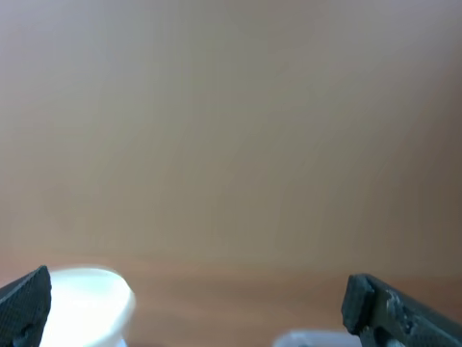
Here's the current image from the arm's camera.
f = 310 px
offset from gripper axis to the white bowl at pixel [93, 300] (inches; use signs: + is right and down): (-6.0, 10.5)
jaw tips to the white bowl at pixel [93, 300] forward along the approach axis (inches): 9.7
